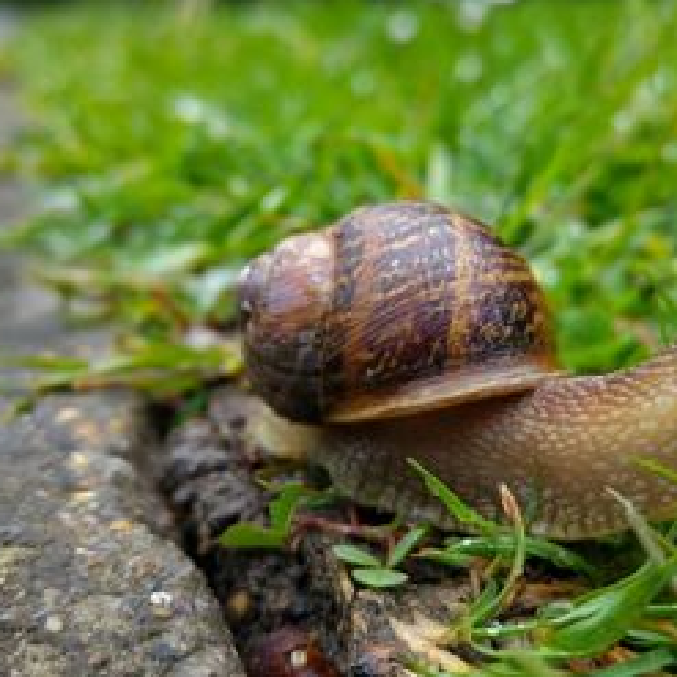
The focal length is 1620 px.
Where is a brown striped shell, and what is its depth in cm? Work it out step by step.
Position in the image: (393, 316)
Edge pixels: (242, 327), (544, 308)
Size in pixels = sqrt((544 - 242)^2 + (327 - 308)^2) = 303 px
Physical size ≈ 3.2 cm
Distance from the camera = focal length * physical size / size in pixels = 1620 * 3.2 / 303 = 17.1 cm
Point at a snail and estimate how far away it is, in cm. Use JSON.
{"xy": [497, 376], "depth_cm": 16.9}
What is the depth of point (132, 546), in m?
0.15
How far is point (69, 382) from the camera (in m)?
0.19
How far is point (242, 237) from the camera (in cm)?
23.8
